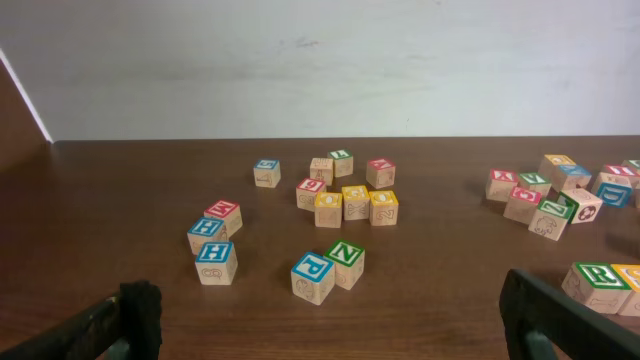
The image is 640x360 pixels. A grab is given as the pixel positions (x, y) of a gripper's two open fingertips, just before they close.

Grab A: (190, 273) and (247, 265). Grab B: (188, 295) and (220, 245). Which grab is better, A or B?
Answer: A

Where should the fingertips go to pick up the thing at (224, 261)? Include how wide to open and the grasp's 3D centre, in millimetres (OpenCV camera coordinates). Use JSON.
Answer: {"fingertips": [[193, 269], [245, 270]], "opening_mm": 53, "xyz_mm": [-101, 89, 324]}

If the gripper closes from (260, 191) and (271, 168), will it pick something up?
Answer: Yes

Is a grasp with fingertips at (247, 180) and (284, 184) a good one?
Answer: Yes

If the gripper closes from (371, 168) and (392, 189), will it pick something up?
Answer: Yes

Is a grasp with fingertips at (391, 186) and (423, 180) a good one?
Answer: No

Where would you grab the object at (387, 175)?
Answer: [[361, 179], [397, 176]]

